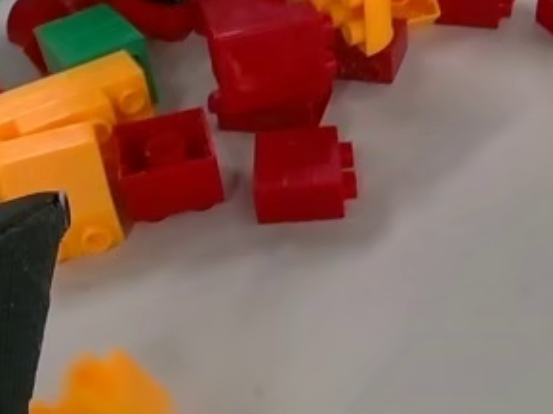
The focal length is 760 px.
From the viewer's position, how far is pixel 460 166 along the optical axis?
0.251 metres

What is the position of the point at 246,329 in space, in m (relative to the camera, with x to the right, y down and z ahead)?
(-0.008, 0.033, 0.210)

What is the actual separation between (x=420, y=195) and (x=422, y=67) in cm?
7.7

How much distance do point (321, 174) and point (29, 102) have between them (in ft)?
0.314

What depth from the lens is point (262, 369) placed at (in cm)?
19.9

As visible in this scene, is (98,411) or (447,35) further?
(447,35)

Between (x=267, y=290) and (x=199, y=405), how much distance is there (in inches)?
1.65

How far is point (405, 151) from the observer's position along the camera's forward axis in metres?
0.260

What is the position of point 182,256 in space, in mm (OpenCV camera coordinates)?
(-29, 15, 235)

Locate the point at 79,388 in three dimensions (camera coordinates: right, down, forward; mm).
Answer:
(-48, 44, 188)

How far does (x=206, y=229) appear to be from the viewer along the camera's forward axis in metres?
0.242

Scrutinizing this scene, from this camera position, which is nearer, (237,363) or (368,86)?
(237,363)

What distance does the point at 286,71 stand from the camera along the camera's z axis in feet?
0.821

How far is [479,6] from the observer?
1.016ft

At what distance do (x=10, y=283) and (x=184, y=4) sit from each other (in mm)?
241

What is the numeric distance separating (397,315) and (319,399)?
3.4 cm

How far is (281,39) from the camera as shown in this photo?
24.3cm

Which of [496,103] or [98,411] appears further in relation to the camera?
[496,103]

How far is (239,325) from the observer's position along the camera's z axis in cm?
21.1

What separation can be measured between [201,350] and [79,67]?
107 millimetres

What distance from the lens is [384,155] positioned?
260 millimetres
